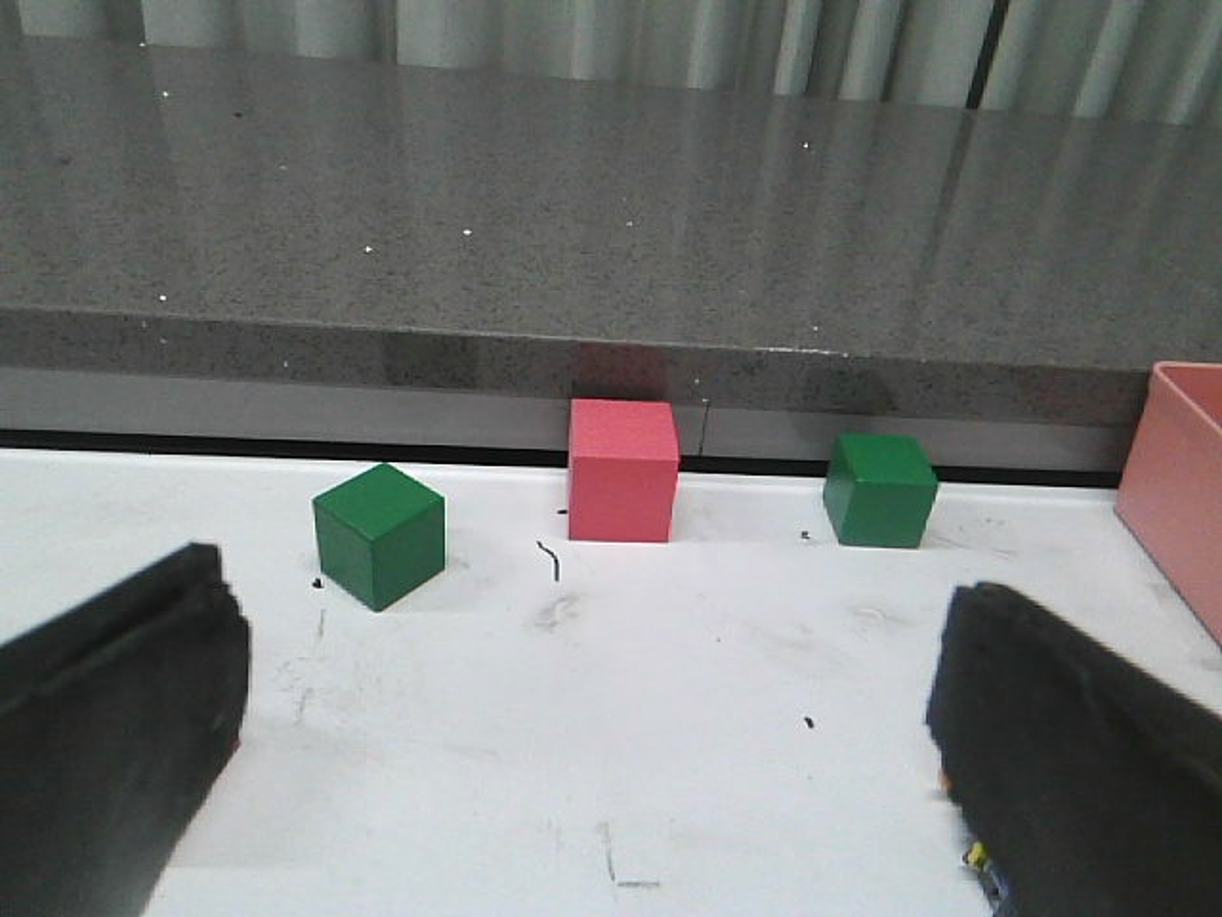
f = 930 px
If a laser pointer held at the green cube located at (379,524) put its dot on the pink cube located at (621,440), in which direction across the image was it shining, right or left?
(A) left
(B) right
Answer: B
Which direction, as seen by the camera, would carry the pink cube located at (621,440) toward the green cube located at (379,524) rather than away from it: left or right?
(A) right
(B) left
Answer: B
